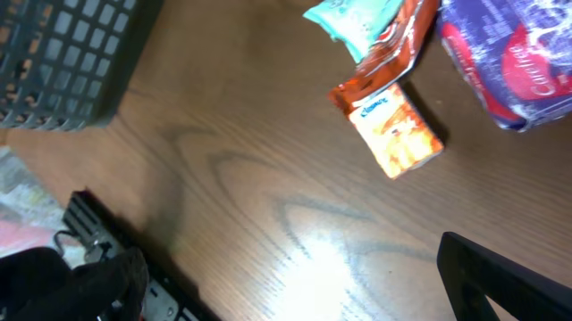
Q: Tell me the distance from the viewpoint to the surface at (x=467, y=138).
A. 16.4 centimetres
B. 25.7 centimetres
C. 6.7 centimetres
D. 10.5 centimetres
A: B
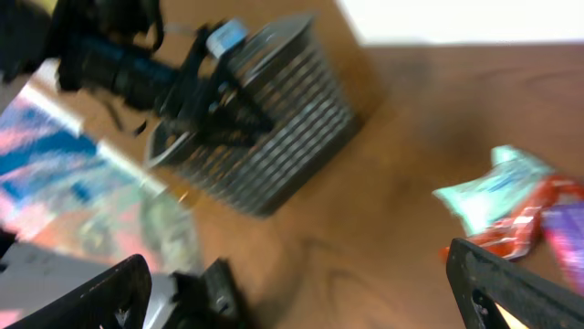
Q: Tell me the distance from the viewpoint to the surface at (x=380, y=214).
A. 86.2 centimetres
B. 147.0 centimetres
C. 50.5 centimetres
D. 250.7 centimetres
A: C
